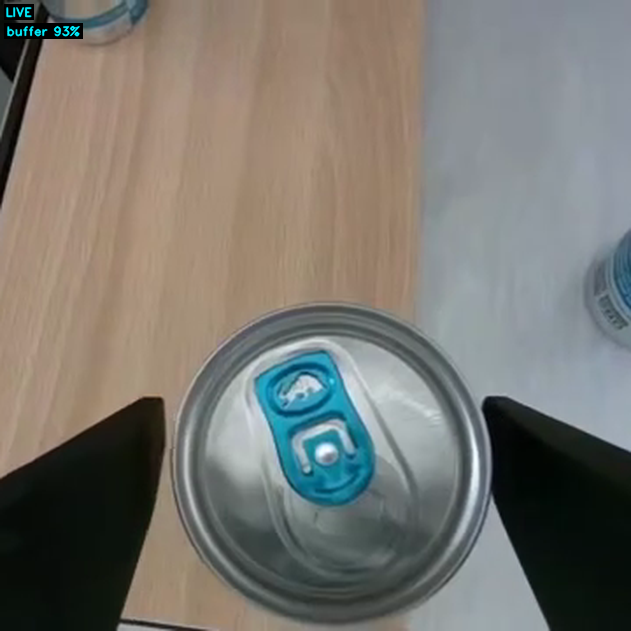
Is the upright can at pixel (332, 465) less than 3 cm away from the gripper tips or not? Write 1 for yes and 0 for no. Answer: 1
